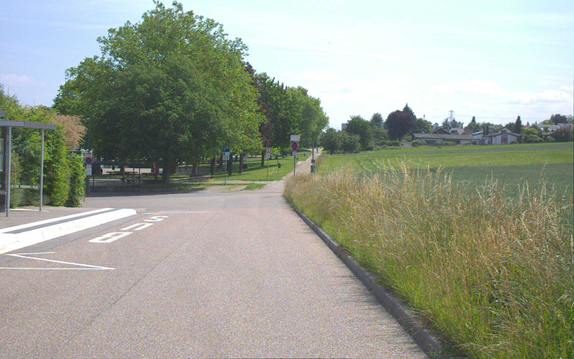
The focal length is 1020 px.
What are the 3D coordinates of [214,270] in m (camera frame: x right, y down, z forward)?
(-1.05, 1.40, 15.31)

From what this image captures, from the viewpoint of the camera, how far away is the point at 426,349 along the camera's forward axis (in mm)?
8568

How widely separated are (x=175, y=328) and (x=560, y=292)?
444 centimetres

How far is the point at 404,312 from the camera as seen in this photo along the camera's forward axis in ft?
33.5

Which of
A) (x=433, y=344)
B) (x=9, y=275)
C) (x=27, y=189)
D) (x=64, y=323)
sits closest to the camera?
(x=433, y=344)

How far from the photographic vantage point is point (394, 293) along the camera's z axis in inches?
449

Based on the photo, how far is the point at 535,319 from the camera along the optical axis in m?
5.84

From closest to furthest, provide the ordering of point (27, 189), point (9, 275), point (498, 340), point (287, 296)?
point (498, 340)
point (287, 296)
point (9, 275)
point (27, 189)

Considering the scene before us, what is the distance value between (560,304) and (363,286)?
6.91m

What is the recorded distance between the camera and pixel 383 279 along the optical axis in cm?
1248

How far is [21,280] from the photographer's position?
13655 mm

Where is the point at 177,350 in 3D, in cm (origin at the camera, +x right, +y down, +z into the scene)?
(-90, 145, 854)

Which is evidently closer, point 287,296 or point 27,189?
point 287,296

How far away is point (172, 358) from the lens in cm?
814

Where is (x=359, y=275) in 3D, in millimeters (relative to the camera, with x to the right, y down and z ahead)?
(1056, 1413, 14545)

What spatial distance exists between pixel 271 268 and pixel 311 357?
7586 millimetres

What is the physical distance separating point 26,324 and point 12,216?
57.5ft

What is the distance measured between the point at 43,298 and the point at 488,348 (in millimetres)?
6540

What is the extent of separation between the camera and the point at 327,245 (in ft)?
67.7

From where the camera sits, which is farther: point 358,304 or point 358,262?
point 358,262

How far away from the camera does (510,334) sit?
5.89m

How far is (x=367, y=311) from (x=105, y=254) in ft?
27.8

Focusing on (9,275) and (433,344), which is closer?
(433,344)
